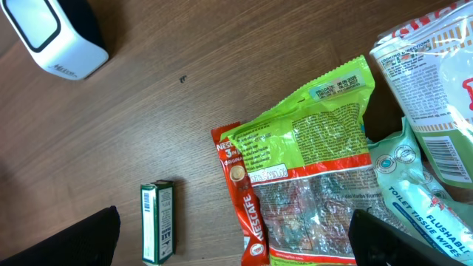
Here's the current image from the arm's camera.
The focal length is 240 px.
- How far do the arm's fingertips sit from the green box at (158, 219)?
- About 8.5 inches
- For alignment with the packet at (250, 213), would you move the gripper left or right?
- Right
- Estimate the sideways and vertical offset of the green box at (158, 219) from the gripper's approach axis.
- 3.5 inches left, 5.4 inches down
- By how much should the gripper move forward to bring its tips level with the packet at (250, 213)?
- About 4.7 inches
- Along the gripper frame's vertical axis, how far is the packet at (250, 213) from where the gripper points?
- 4.3 inches down
